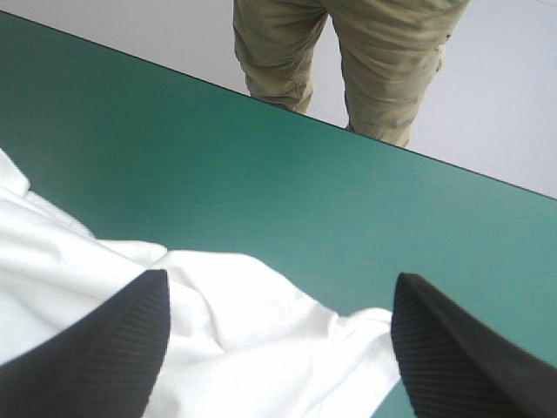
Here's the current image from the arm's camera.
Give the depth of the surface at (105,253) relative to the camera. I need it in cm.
Around 31.6 cm.

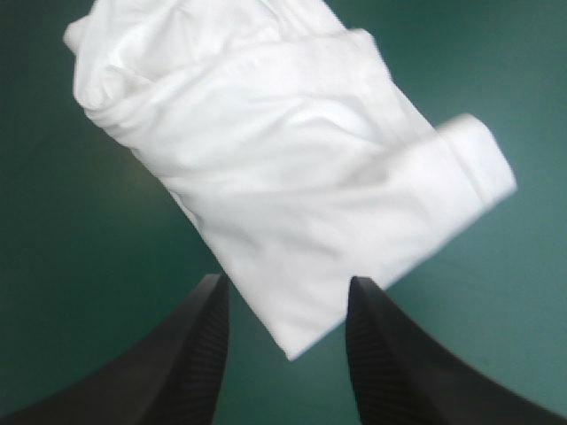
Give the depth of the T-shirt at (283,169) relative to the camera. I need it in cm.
Around 28.5 cm.

